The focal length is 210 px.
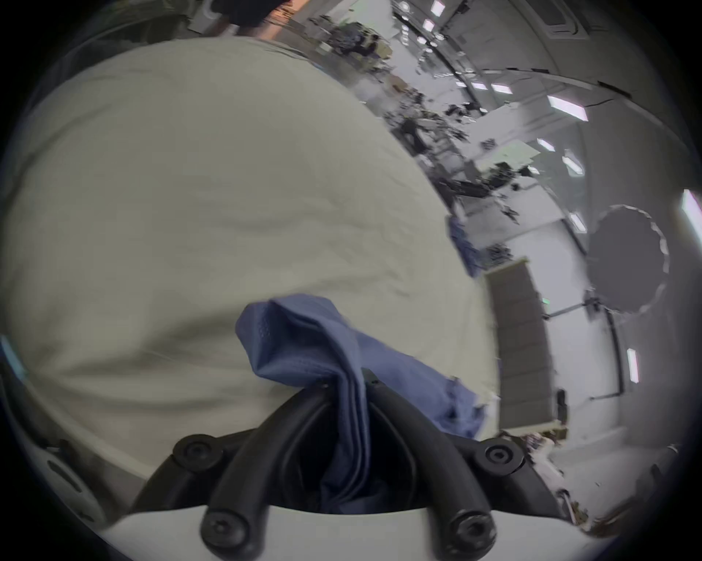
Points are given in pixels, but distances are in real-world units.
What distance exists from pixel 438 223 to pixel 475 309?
403mm

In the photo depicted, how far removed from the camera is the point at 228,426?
0.390 feet

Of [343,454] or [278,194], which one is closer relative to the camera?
[343,454]

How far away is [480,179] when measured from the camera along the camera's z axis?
220.3 centimetres

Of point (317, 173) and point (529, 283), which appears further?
point (529, 283)

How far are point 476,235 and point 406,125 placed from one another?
2331 mm

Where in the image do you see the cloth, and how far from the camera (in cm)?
[341, 365], 9.7 cm

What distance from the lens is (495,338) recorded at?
105.3cm

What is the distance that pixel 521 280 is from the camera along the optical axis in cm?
113.1

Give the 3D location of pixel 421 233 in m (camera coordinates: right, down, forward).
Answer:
(0.195, -0.135, 0.546)

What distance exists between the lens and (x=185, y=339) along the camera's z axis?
0.396ft

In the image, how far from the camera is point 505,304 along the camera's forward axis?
1153mm

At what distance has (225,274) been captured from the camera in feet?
0.526

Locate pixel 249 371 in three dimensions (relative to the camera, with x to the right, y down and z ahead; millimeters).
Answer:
(-85, 75, 150)

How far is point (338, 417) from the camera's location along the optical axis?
80 millimetres

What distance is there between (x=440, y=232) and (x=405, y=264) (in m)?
0.409

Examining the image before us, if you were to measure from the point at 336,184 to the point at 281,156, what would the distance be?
10.6cm

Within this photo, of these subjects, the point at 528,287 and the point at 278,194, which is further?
the point at 528,287
